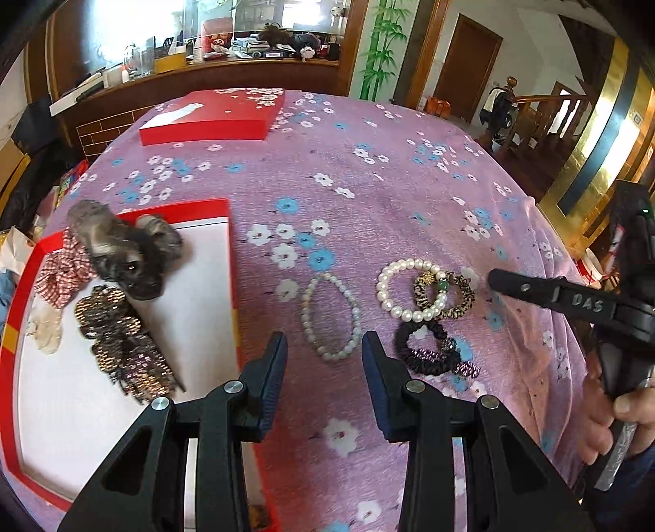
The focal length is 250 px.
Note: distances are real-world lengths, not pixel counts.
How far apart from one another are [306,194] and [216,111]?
10.28 inches

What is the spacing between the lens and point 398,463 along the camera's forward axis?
130 mm

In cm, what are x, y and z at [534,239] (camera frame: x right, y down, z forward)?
(32.6, -5.4, 29.0)

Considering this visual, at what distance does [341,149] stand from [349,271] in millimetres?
236

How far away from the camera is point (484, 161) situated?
0.474 metres

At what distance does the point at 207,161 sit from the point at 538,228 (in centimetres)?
56.7

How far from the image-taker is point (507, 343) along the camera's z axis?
0.640 ft

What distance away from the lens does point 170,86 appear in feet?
1.684

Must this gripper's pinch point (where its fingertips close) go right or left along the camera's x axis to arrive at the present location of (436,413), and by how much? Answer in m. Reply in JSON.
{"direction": "right", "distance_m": 0.034}

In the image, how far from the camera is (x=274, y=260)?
0.704 feet

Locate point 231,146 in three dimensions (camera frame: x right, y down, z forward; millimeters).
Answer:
(-142, -191, 326)

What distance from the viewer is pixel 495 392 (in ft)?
0.539

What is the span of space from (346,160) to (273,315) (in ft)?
0.844

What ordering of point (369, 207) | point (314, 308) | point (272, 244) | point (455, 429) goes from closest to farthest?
point (455, 429), point (314, 308), point (272, 244), point (369, 207)

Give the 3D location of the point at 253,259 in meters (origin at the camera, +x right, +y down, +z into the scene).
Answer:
(-0.063, -0.012, 0.212)

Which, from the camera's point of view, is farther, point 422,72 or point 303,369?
point 422,72

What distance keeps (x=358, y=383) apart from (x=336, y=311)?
0.059 meters

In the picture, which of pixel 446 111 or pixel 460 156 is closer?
pixel 460 156

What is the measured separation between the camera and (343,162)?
0.332m

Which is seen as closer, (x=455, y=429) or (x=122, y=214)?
(x=455, y=429)

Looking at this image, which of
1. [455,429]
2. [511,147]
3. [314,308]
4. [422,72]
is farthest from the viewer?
[511,147]

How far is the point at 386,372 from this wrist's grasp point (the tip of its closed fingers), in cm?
4.9

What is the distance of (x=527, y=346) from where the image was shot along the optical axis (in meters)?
0.195

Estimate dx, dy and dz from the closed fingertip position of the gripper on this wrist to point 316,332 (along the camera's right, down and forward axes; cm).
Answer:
(-0.7, 0.8, 5.1)

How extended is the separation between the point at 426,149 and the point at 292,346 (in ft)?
1.487

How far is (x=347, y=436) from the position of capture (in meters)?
0.140

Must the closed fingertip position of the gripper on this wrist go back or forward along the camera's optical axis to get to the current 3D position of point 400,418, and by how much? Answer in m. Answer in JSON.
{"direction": "back", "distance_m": 0.065}
